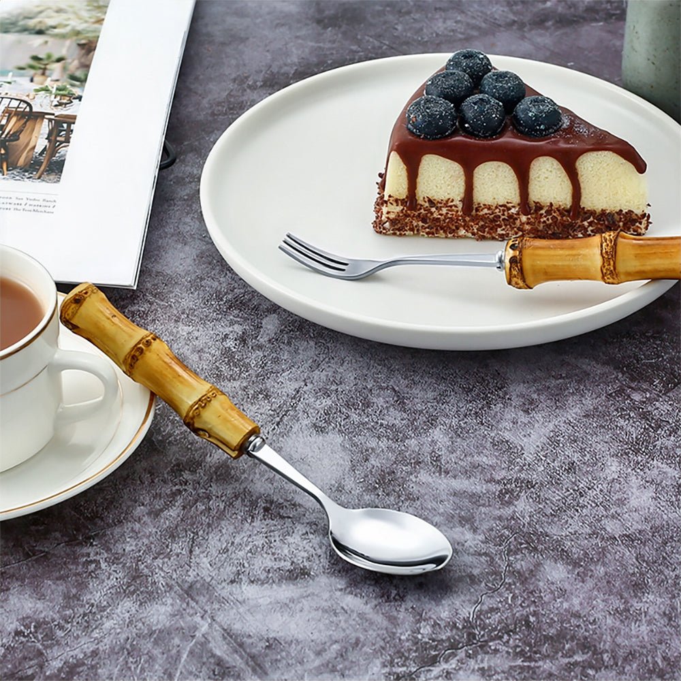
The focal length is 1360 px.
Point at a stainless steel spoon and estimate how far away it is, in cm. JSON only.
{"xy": [242, 436], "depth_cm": 40.7}
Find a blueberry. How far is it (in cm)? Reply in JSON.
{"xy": [537, 116], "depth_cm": 49.1}
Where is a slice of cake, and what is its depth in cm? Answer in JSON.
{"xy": [502, 164], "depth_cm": 50.4}
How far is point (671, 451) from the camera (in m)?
0.43
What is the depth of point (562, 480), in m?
0.42
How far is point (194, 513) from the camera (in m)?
0.41
